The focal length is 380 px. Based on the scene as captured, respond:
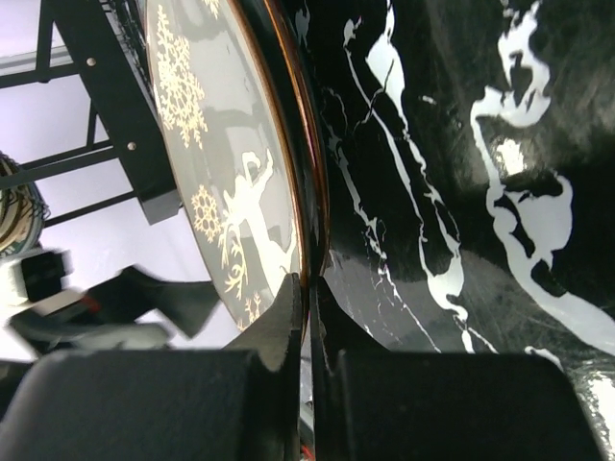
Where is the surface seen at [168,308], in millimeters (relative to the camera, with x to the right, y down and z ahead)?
(-140, 73, 369)

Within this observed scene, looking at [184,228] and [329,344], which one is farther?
[184,228]

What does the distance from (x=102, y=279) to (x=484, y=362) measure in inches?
32.88

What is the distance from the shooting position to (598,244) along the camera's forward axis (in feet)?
0.263

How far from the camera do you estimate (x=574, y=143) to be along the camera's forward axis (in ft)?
0.249

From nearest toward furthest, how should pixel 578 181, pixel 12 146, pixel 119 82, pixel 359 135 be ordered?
pixel 578 181 → pixel 359 135 → pixel 119 82 → pixel 12 146

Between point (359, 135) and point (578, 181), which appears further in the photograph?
point (359, 135)

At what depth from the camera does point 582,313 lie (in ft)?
0.295

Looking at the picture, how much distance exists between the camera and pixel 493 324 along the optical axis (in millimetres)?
118

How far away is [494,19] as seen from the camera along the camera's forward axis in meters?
0.080

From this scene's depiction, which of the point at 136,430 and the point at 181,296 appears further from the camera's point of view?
the point at 181,296

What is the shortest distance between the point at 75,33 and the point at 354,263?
397 mm

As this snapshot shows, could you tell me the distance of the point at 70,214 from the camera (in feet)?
2.019

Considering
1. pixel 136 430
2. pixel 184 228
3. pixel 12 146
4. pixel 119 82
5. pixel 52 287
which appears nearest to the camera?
pixel 136 430

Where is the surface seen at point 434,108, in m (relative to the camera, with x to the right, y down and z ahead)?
(0.034, -0.035, 0.103)

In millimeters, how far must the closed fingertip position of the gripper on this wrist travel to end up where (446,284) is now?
52

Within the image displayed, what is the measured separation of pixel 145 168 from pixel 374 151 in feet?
1.098

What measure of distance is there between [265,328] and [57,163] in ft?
1.250

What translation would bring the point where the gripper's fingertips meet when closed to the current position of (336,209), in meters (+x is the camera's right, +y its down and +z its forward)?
(0.014, -0.031, 0.030)

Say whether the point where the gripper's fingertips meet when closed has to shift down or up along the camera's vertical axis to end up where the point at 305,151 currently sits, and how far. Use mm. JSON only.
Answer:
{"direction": "up", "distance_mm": 47}

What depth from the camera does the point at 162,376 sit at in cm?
3.2

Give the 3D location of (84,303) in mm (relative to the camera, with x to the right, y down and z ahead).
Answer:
(-200, 61, 328)

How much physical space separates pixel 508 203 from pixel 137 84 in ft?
1.369

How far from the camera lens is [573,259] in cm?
8.6

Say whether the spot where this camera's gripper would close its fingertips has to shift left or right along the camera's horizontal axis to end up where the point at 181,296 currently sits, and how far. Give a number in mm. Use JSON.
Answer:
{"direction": "left", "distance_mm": 123}

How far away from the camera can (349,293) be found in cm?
20.7

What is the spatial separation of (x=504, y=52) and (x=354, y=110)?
0.061m
